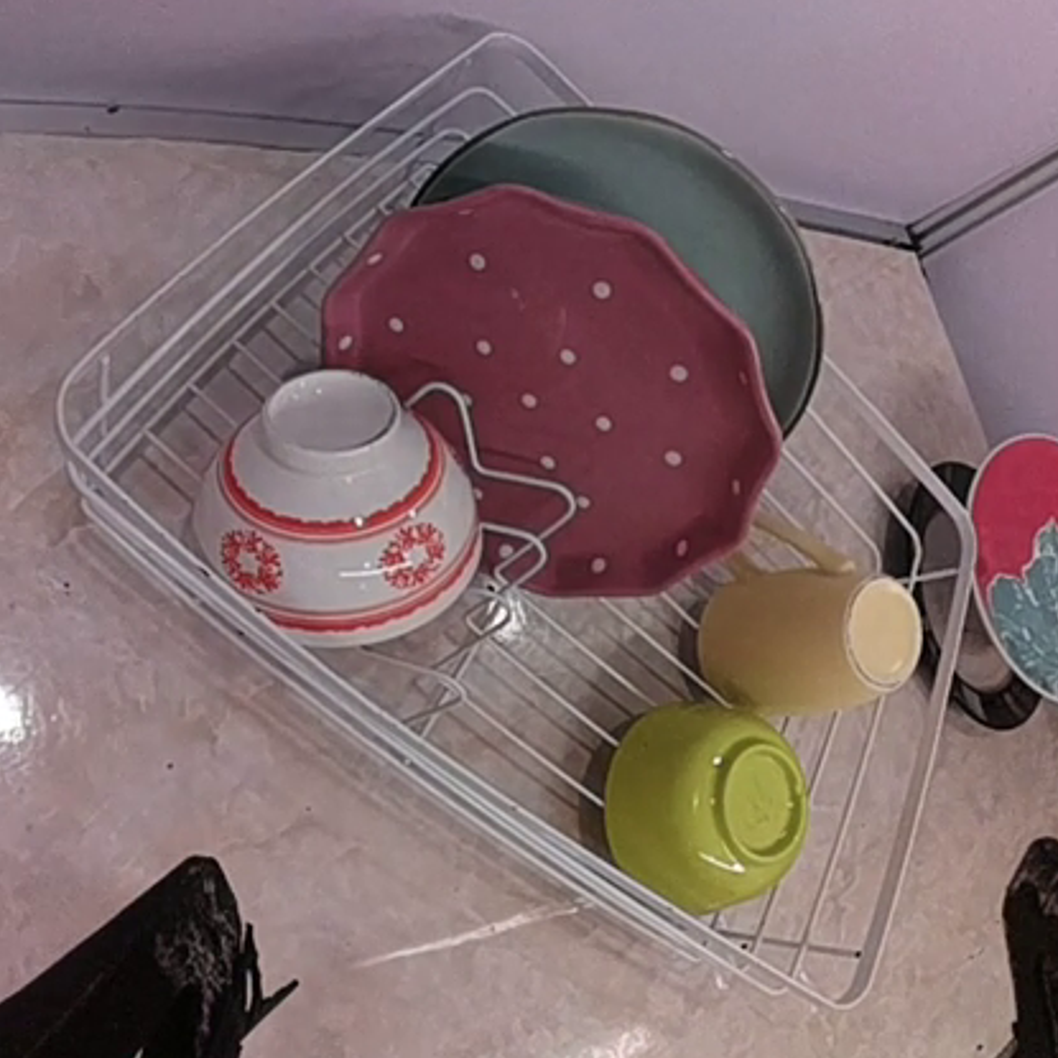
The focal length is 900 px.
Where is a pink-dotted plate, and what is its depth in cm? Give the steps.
Position in the image: (615, 386)
Edge pixels: (412, 209), (723, 553)
Apparent span = √((723 − 412)² + (553 − 209)²) = 464 px
Physical span ≈ 18.7 cm
Depth = focal length × physical span / apparent span = 900 × 18.7 / 464 = 36.3 cm
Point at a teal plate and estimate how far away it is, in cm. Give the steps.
Position in the image: (638, 166)
Edge pixels: (492, 127), (821, 333)
Apparent span = √((821 − 492)² + (333 − 127)²) = 388 px
Physical span ≈ 16.0 cm
Depth = focal length × physical span / apparent span = 900 × 16.0 / 388 = 37.1 cm
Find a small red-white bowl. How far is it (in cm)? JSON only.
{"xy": [337, 506], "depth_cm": 28.5}
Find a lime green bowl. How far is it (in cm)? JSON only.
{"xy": [704, 781], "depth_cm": 39.0}
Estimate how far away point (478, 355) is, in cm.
36.1
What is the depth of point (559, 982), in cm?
38.4
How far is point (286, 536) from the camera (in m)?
0.283
